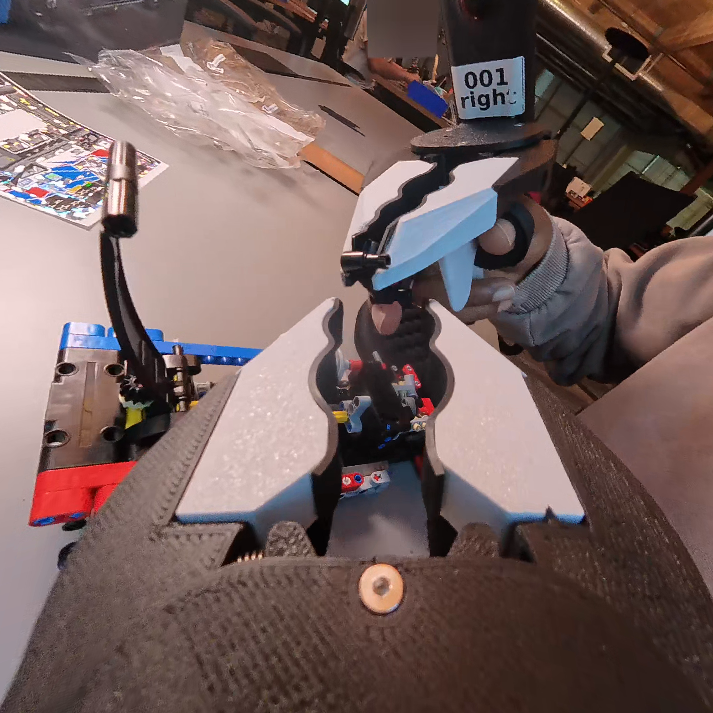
[INFO] larger camera distance the white label at (485, 91) or the colourful sticker sheet at (39, 156): the colourful sticker sheet
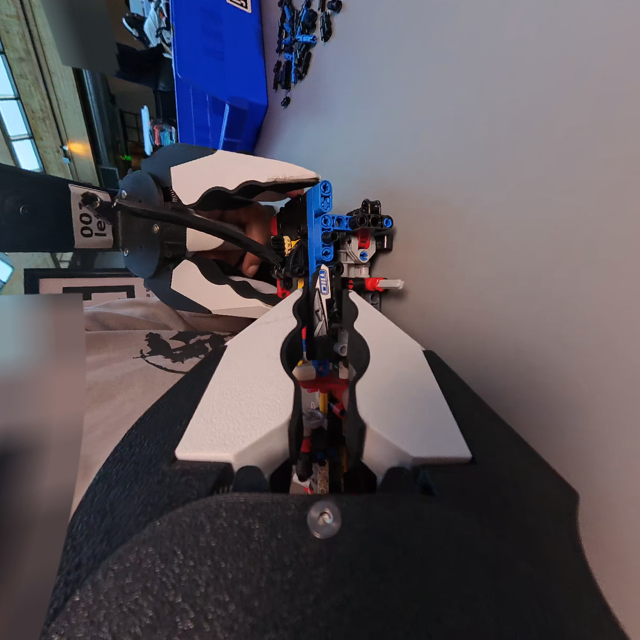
[INFO] larger camera distance the chassis at (319, 227) or the point at (285, 399): the chassis at (319, 227)
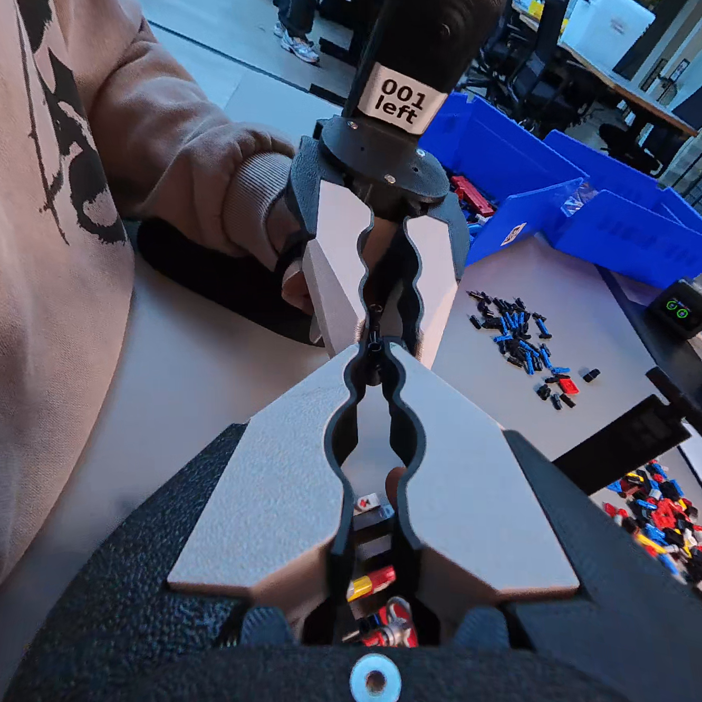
[INFO] larger camera distance the point at (675, 320) or the point at (17, 119): the point at (675, 320)
